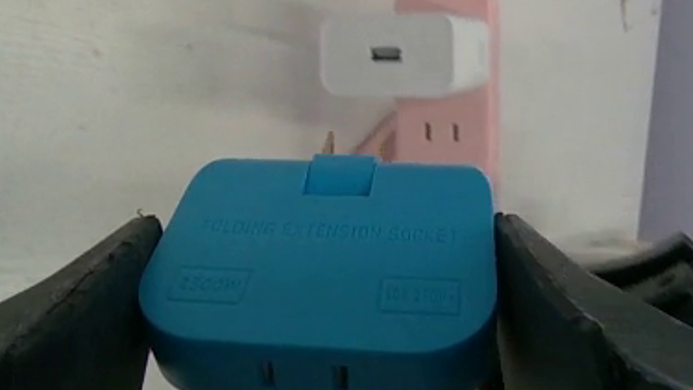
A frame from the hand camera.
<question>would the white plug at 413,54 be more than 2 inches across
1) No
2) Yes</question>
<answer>1</answer>
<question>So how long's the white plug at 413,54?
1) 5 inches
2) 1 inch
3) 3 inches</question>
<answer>3</answer>
